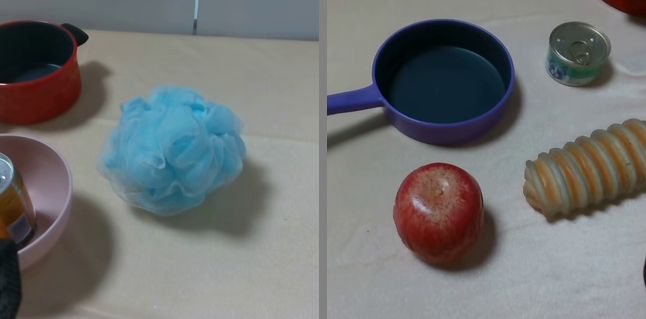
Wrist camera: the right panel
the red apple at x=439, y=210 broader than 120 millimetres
no
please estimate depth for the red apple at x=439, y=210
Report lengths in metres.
Looks like 0.315 metres.
